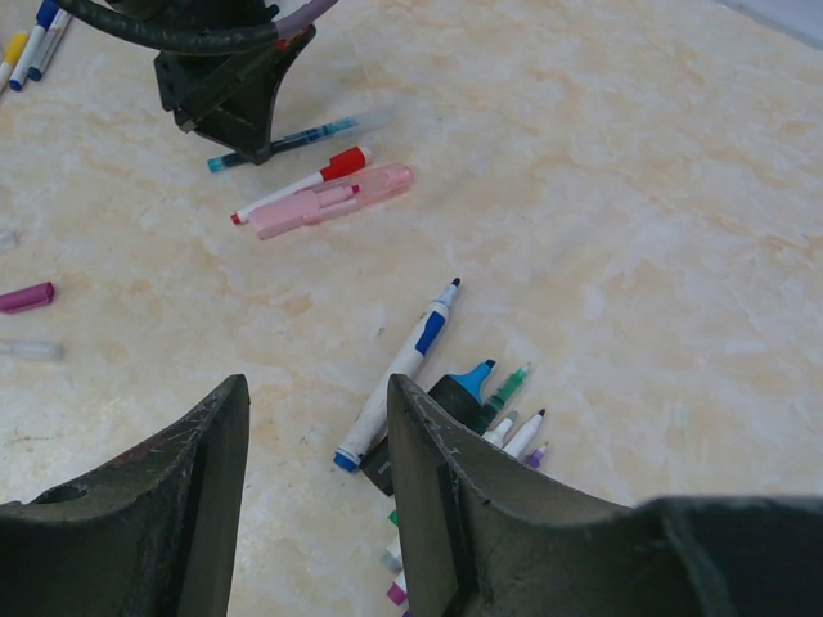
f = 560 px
Operator: The pink highlighter at (334, 198): still ahead of the fingertips after they advance 10 centimetres in the direction they face?
Robot: Yes
Operator: Along the gripper's forward direction, how far do the fingertips have left to the red cap at (350, 161)? (in centimetres) No need to be exact. Say it as you would aloud.
Robot: Twenty-six centimetres
Operator: Compute the distance along the gripper's forward axis from the finger tips to the pen at (368, 424). (in centimetres) No need to be exact. Say it as you would aloud.
Robot: Seven centimetres
Operator: I'm aiming for the red cap at (350, 161): left or right from here?
Robot: Right
